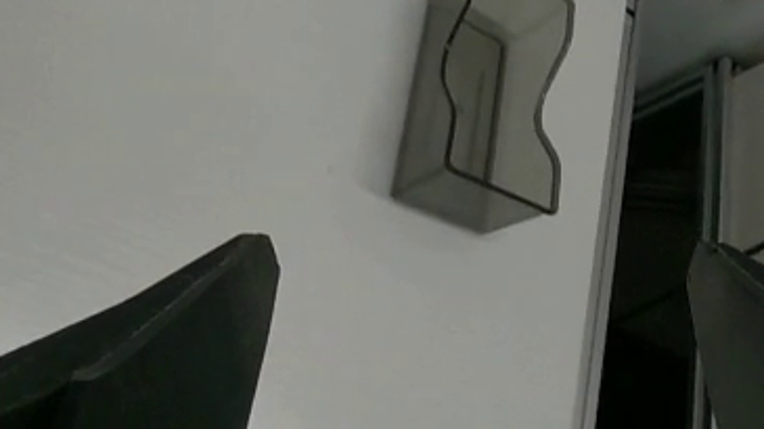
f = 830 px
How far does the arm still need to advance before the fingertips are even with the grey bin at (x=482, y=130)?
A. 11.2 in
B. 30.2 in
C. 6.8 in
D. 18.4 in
A
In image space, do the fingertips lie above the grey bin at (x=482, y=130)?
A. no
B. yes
A
